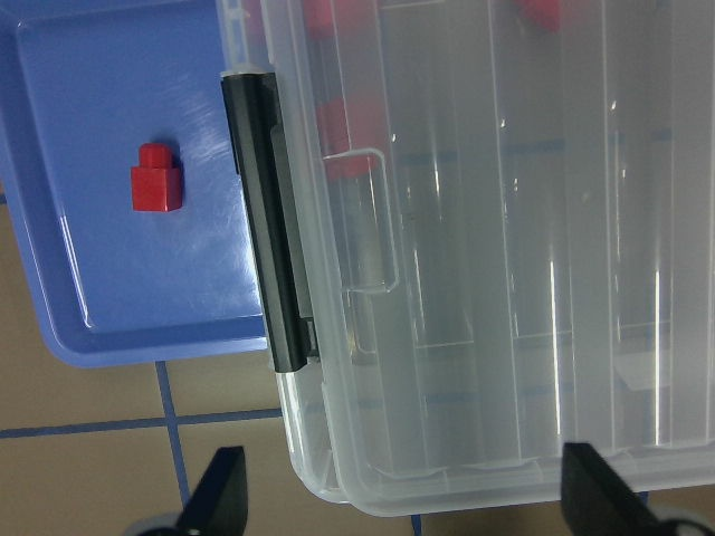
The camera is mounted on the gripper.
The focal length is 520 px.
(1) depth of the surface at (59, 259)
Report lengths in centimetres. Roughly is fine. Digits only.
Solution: 48
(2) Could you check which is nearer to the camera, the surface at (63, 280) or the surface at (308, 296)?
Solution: surface at (308, 296)
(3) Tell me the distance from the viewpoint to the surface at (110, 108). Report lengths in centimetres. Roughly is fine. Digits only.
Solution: 46
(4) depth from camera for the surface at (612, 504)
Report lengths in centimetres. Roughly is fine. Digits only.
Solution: 11
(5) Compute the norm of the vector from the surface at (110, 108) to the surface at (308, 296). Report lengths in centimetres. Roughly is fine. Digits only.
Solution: 29
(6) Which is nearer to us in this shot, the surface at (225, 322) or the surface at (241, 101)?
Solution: surface at (241, 101)
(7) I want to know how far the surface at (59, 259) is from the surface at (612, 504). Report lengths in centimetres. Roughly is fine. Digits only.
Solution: 50
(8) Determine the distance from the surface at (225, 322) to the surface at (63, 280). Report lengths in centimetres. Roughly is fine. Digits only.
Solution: 15
